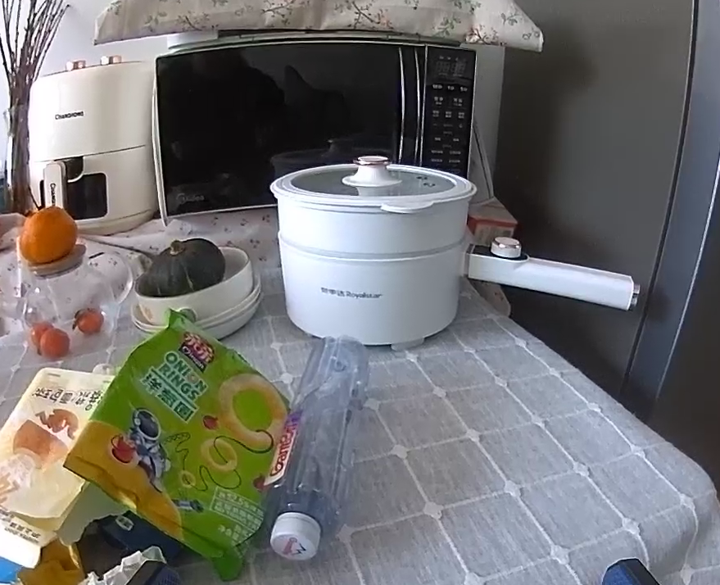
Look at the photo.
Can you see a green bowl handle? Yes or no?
No
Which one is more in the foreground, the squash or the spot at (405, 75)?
The squash
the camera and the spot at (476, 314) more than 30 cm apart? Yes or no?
Yes
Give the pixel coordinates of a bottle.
(320, 434)
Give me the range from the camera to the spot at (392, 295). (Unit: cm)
53.8 cm
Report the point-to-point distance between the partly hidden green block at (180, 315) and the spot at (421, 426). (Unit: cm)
No partly hidden green block in view
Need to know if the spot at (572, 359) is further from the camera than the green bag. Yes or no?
Yes
